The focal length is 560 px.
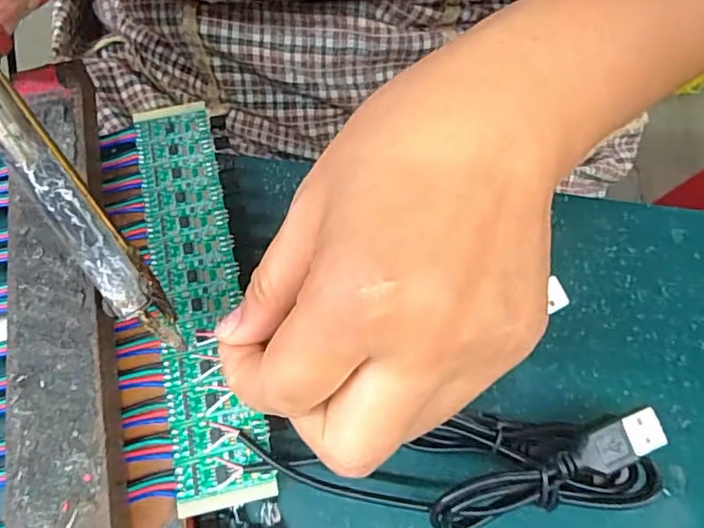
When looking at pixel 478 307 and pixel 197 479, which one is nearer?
pixel 478 307

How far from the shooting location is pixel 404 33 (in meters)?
0.294

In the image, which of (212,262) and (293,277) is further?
(212,262)

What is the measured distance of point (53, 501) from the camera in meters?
0.165

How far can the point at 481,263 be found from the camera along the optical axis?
15.4 centimetres

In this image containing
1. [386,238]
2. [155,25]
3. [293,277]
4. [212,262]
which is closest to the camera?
[386,238]

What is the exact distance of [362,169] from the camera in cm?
15.3

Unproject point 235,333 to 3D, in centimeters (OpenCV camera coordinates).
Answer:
(-4.0, 2.3, 18.8)

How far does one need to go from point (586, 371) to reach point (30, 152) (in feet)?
0.684

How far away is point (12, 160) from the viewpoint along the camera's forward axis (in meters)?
0.150

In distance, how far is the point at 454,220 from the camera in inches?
5.93

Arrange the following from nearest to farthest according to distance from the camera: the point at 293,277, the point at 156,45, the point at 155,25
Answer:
the point at 293,277 < the point at 155,25 < the point at 156,45

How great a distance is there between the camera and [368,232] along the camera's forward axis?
14.3 cm

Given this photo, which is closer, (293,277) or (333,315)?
(333,315)

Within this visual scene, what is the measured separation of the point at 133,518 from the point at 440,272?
0.422 feet

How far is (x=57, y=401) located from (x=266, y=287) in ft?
0.254

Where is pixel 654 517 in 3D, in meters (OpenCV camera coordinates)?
(0.100, 0.084, 0.210)

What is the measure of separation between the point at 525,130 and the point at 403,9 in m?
0.163

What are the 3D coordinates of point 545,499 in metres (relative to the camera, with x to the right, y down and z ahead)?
(0.059, 0.072, 0.189)

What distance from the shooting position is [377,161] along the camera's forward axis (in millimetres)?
152

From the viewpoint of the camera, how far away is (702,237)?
0.251 metres

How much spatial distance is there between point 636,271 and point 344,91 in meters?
0.167

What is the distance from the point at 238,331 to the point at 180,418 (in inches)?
1.54
